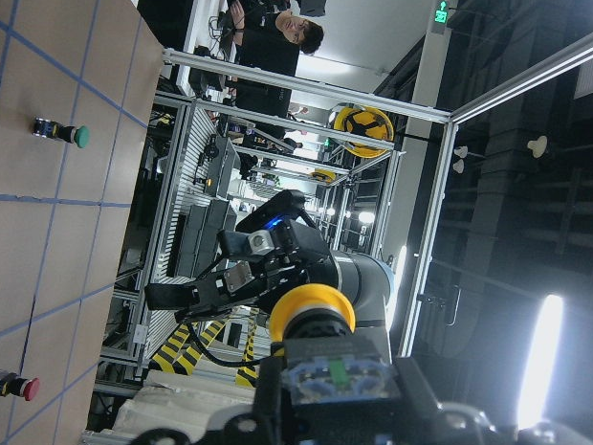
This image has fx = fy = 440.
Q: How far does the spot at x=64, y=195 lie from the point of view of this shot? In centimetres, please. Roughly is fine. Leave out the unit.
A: 90
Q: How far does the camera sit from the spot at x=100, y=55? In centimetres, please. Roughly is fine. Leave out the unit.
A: 93
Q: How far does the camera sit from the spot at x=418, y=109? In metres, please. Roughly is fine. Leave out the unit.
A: 1.39
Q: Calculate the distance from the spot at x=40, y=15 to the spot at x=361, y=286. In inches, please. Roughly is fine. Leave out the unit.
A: 26
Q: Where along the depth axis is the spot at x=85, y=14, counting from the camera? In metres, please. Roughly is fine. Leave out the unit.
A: 0.83
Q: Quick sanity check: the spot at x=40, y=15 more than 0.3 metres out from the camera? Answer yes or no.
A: Yes
